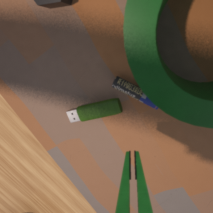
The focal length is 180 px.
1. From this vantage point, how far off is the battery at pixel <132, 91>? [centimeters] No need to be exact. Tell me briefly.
The depth of the battery at pixel <132, 91> is 15 centimetres.
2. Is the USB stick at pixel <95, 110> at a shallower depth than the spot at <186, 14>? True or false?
false
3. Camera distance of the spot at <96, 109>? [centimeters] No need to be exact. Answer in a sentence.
The estimated depth of the spot at <96, 109> from the camera is 16 centimetres.
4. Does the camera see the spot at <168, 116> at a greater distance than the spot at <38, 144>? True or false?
false
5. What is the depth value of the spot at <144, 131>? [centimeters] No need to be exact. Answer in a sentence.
Looking through the camera, the spot at <144, 131> is about 17 centimetres away.
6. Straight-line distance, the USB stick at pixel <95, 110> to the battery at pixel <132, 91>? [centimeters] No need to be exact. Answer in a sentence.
The segment joining the USB stick at pixel <95, 110> and the battery at pixel <132, 91> has a length of 4 centimetres.
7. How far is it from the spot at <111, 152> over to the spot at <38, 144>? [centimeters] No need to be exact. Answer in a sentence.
Going straight from the spot at <111, 152> to the spot at <38, 144> covers 9 centimetres.
